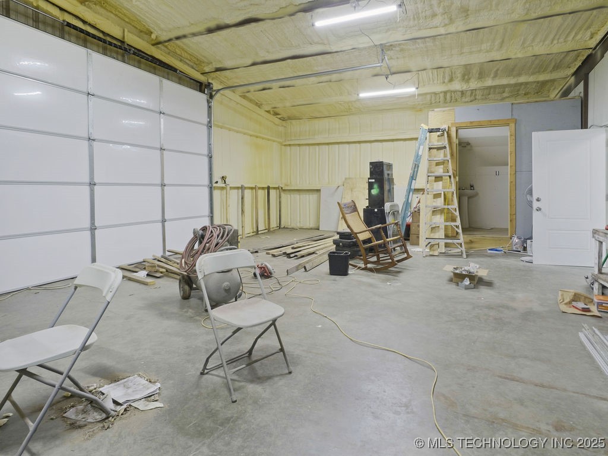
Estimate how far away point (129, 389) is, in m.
1.78
